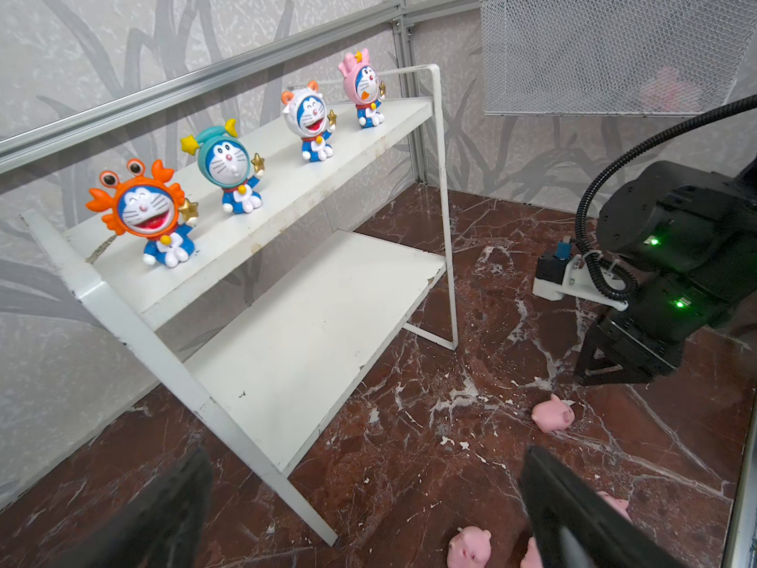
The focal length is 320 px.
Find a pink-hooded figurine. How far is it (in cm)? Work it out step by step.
Pixel: (364, 87)
Edges: (347, 96), (380, 81)
Span in the image = sqrt((380 - 347)**2 + (96 - 81)**2) = 36 px
True span ~ 3.0 cm
Depth = focal length * true span / span in the image = 320 * 3.0 / 36 = 26.7 cm
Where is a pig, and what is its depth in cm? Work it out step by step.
Pixel: (553, 415)
Edges: (538, 425), (568, 405)
Span in the image = sqrt((568 - 538)**2 + (425 - 405)**2) = 36 px
True span ~ 4.1 cm
Depth = focal length * true span / span in the image = 320 * 4.1 / 36 = 36.4 cm
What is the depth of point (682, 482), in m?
0.321
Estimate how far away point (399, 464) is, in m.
0.397
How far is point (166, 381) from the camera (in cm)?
16.4
